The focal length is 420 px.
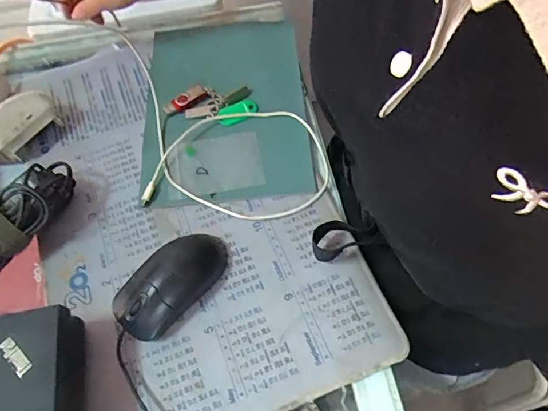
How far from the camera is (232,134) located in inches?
18.79

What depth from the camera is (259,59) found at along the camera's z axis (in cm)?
52.4

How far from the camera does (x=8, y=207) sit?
1.283 ft

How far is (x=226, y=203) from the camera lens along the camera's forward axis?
43.8 centimetres

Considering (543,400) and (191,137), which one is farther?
(543,400)

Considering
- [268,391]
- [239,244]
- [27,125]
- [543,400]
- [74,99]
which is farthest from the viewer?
[543,400]

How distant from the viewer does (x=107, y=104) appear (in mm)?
513

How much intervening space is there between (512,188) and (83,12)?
507 millimetres

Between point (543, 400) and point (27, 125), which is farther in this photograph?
point (543, 400)

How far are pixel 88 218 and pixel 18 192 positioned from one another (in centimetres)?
7.1

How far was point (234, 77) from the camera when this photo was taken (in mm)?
514

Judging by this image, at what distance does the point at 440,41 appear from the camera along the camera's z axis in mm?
197

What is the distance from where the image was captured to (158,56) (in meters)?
0.54

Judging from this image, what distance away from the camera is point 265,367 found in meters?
0.36

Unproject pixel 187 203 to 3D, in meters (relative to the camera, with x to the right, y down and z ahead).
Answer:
(-0.090, -0.002, 0.438)

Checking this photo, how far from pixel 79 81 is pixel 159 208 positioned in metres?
0.23

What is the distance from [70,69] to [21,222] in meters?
0.26

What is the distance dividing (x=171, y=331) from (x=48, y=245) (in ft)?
0.54

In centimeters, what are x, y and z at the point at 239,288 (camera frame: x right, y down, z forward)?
(-3.2, 7.8, 39.4)

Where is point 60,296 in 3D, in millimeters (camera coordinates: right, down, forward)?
(-198, 84, 391)

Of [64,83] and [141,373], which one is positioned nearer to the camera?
[141,373]

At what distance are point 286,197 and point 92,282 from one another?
205mm

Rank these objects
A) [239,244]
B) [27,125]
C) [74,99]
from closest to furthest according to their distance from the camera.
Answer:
1. [239,244]
2. [27,125]
3. [74,99]
